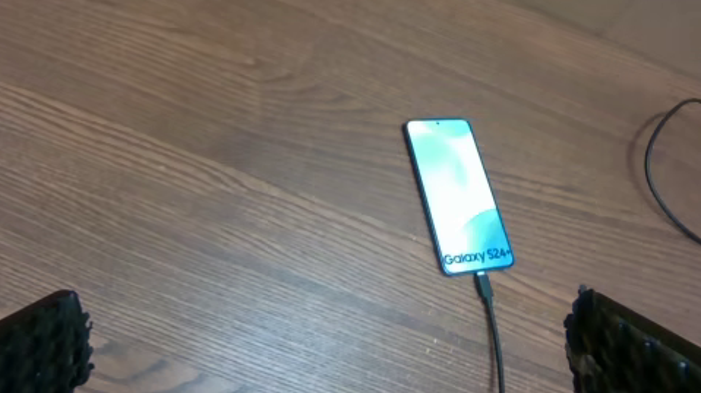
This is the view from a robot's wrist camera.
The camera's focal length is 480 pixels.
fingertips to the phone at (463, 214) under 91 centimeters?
yes
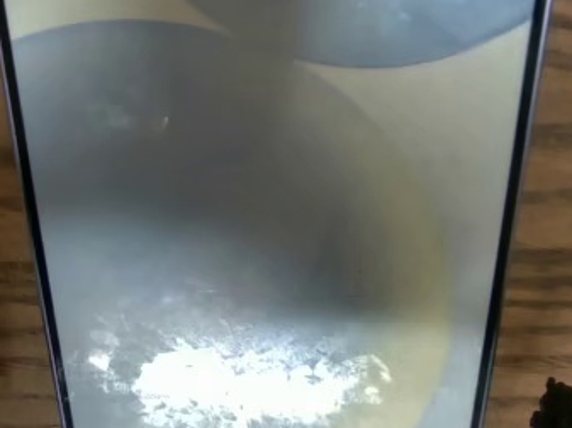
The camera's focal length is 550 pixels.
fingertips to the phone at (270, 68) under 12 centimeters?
yes
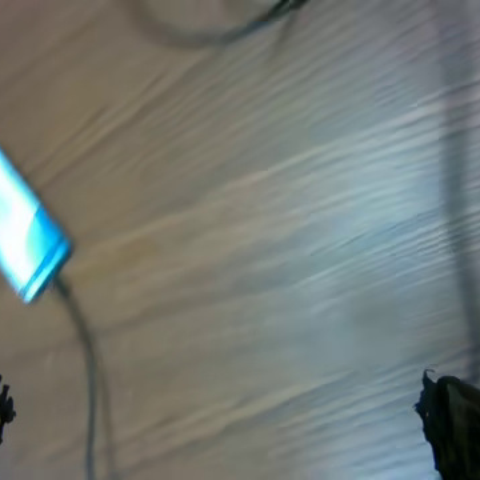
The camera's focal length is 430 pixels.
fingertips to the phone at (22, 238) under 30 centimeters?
no
